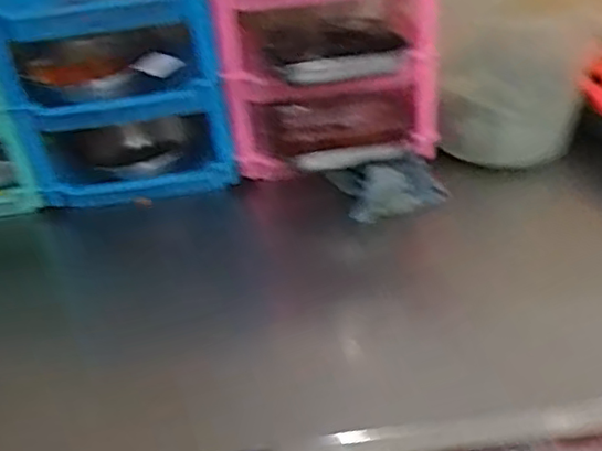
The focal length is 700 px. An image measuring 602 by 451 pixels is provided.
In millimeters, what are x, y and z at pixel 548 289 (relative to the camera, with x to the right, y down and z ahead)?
(366, 95, 1040)

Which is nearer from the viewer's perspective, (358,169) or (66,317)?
(358,169)

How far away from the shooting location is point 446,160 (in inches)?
41.26

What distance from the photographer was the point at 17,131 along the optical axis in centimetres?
98.0

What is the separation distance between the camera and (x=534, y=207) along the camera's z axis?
1.040m

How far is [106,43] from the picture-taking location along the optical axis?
3.151 feet

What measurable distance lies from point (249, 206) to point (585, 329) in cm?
52.6

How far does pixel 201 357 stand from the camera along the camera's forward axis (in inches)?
43.43

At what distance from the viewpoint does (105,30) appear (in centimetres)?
93.2

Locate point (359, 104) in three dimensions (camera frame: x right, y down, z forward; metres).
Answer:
(0.086, -0.178, 1.033)

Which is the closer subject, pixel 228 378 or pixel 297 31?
pixel 297 31

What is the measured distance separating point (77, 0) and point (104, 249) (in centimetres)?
37.1

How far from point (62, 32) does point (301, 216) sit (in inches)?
16.46

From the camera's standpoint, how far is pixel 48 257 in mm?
1066

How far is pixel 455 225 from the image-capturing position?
1056 millimetres

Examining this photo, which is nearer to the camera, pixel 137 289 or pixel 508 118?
pixel 508 118

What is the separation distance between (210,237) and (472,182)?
0.404m

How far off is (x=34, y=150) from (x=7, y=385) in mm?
347

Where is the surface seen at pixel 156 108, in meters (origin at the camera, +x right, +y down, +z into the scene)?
(-0.200, -0.162, 0.974)

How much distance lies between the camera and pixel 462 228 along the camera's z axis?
1.056 metres

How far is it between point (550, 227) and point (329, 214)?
0.327 metres
